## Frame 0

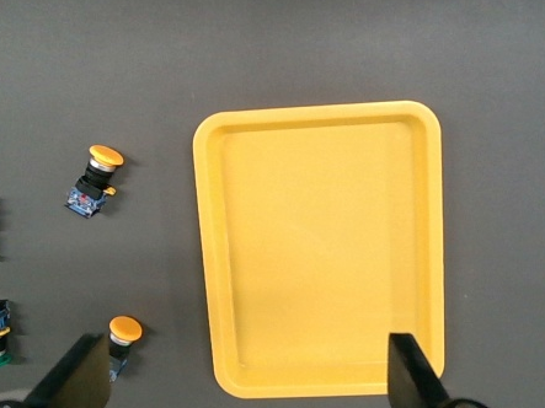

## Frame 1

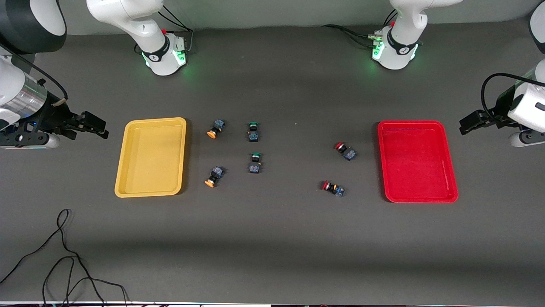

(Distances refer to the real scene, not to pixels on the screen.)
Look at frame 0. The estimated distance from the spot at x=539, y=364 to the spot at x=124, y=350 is 497 millimeters.
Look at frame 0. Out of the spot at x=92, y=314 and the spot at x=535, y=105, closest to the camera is the spot at x=535, y=105.
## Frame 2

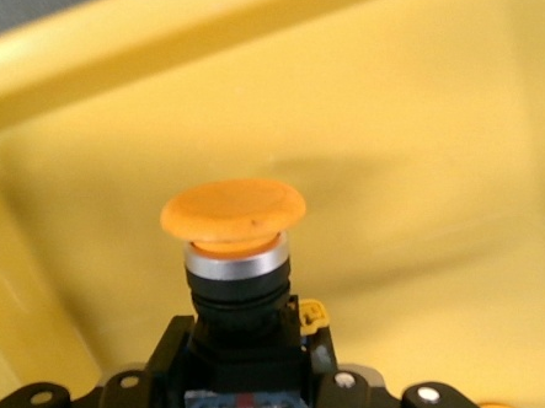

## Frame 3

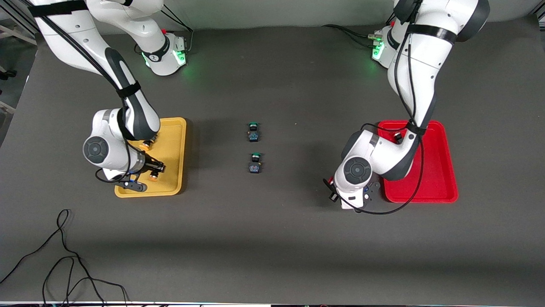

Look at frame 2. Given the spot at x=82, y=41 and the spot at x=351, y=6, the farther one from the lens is the spot at x=351, y=6.
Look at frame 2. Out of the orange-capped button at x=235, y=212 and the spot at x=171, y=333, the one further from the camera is the spot at x=171, y=333.
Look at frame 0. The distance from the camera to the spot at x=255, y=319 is 581 millimeters.
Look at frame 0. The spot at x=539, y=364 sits 573 millimeters from the camera.
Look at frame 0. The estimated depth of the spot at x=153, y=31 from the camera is 525 millimeters.
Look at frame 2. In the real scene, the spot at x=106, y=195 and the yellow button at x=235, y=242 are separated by 70 millimeters, point to point.
